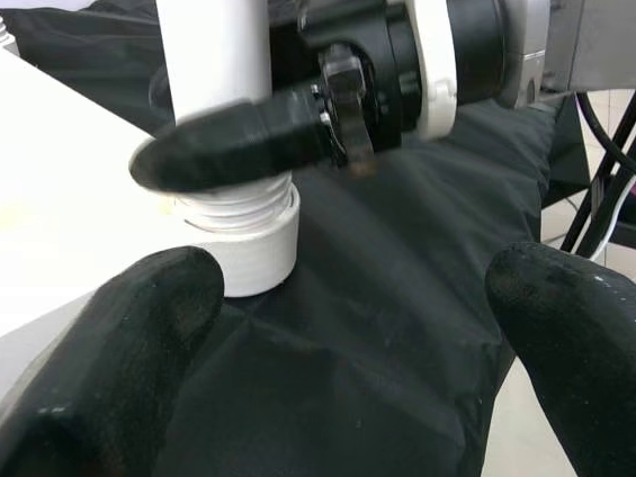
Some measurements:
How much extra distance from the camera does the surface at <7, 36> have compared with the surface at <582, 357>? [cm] By about 28.3 cm.
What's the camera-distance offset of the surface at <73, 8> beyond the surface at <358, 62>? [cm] 36.8 cm farther.
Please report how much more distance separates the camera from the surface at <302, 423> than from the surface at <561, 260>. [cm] That's about 7.8 cm.
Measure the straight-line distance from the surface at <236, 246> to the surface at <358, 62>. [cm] approx 8.5 cm
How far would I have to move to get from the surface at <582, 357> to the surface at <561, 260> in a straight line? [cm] Straight line: 1.8 cm.
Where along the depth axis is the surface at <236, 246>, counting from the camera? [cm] I'd say 18.1 cm.
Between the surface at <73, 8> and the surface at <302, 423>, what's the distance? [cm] It's about 53.8 cm.
